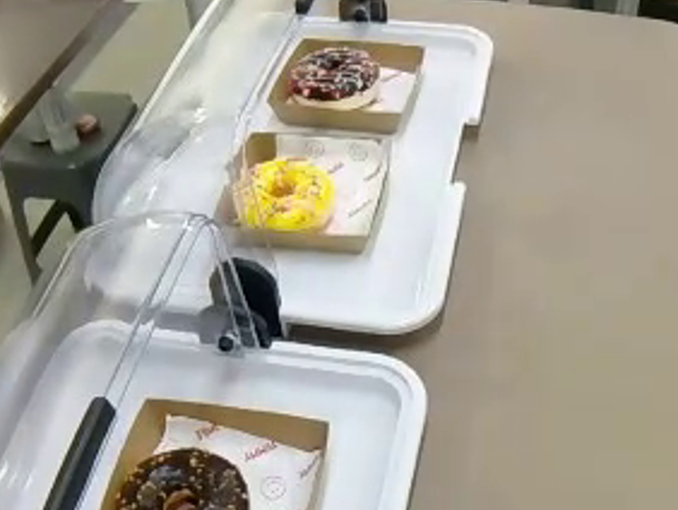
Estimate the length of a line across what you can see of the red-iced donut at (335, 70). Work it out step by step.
Physical size ~ 9.3 cm
Edges: (289, 74), (378, 74)
Size in pixels = 378 - 289 = 89 px
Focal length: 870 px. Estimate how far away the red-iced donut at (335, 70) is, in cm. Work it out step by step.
Depth = focal length * physical size / size in pixels = 870 * 9.3 / 89 = 90.9 cm
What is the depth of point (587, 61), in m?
0.956
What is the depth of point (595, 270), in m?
0.747
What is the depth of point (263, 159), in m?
0.814
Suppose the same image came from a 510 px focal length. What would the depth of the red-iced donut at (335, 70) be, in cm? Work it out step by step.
Depth = focal length * physical size / size in pixels = 510 * 9.3 / 89 = 53.3 cm
